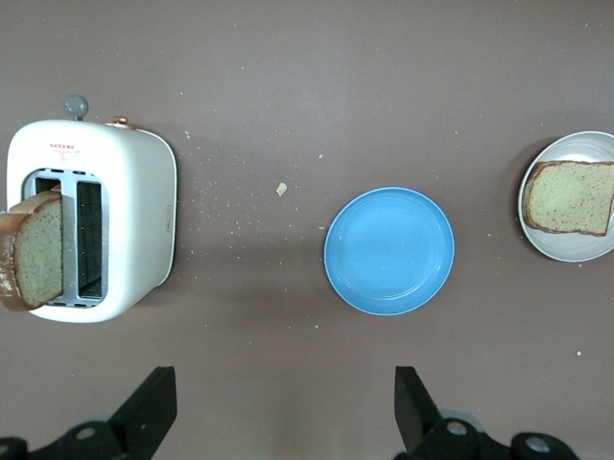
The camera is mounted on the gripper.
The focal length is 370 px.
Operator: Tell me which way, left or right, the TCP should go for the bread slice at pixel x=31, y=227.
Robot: Left
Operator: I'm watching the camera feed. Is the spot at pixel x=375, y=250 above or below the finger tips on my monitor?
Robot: Above
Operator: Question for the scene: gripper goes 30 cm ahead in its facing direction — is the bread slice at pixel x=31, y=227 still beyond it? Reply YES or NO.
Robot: NO
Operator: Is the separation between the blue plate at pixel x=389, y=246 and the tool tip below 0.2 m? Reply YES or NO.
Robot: NO
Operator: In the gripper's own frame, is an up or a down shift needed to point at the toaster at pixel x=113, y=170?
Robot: Up
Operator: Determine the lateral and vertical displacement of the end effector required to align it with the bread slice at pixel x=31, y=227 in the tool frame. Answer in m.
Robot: Left by 0.250 m / up by 0.052 m
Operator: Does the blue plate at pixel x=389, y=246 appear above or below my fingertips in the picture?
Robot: Above
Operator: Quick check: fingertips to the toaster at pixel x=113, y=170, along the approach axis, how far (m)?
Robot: 0.231 m
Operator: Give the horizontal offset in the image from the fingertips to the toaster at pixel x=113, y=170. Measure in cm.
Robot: Left by 19.5 cm
